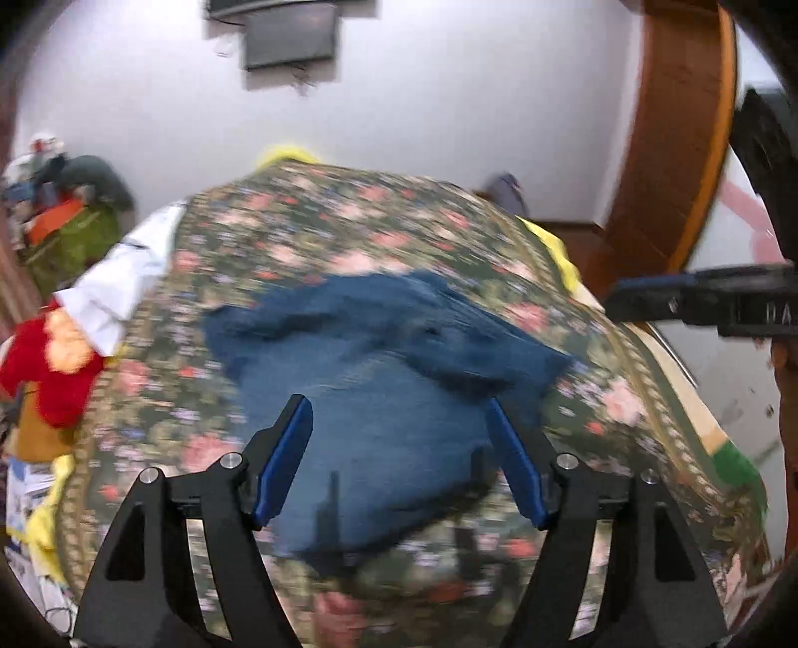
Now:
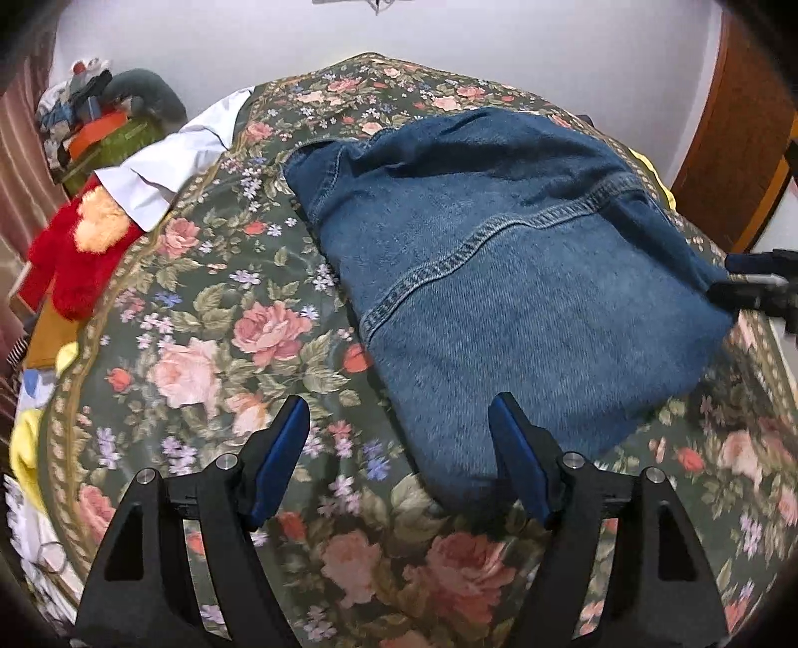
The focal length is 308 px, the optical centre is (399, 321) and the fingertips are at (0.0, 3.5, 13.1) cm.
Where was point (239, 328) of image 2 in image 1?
[185, 455]
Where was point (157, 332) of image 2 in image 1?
[128, 459]
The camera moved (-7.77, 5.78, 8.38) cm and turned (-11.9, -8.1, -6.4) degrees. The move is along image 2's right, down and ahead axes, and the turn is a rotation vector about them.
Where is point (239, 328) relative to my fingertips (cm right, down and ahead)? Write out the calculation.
Match in image 1: (185, 455)
Lens distortion: too large to triangulate
Depth ~ 21.7 cm
Right of the camera ~ -12.5 cm
Down from the camera ~ 0.6 cm
From the fingertips = (right, down, depth) - fingertips = (-12.5, 0.6, 21.7) - (0.0, 3.5, 13.1) = (-12.5, -2.9, 8.6) cm
Between the fingers? no
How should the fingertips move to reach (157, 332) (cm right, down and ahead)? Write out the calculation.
Match in image 1: (128, 459)
Lens distortion: too large to triangulate
Depth ~ 17.9 cm
Right of the camera ~ -18.4 cm
Down from the camera ~ 0.9 cm
From the fingertips = (right, down, depth) - fingertips = (-18.4, 0.9, 17.9) - (0.0, 3.5, 13.1) = (-18.4, -2.6, 4.8) cm
Between the fingers? no
